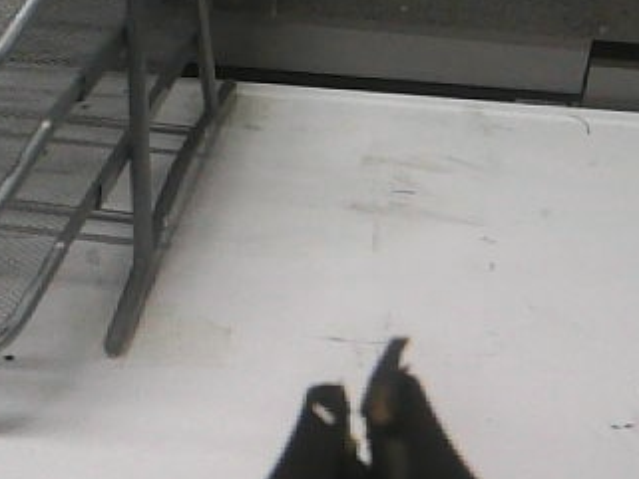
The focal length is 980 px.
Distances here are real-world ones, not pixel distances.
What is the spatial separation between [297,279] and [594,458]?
0.596 feet

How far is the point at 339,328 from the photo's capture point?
1.652 ft

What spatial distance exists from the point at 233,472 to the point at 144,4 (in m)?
0.22

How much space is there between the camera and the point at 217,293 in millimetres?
524

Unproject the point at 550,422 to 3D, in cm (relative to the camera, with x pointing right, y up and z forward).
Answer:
(10.7, -8.4, 45.5)

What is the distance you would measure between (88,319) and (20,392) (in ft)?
0.18

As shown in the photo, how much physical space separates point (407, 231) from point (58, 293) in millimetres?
198

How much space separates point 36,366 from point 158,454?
8.2cm

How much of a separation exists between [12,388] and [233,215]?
6.72 inches

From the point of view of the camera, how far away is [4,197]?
39.6 cm

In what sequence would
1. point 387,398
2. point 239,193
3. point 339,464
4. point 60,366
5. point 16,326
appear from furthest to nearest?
point 239,193 → point 60,366 → point 16,326 → point 387,398 → point 339,464

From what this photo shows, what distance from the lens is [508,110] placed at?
27.57 inches

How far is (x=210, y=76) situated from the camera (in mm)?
636

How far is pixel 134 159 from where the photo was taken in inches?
19.64

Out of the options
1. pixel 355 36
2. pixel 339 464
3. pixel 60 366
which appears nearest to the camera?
pixel 339 464

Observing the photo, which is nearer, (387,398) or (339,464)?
(339,464)

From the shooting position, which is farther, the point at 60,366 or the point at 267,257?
the point at 267,257

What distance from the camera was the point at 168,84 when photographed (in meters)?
0.57

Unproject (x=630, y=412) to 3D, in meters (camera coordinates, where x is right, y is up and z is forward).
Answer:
(0.145, -0.081, 0.461)

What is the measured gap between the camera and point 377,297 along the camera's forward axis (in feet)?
1.72

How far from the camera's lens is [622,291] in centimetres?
53.5

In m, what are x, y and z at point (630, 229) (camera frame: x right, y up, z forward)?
(0.186, 0.006, 0.583)

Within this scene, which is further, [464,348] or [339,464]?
[464,348]
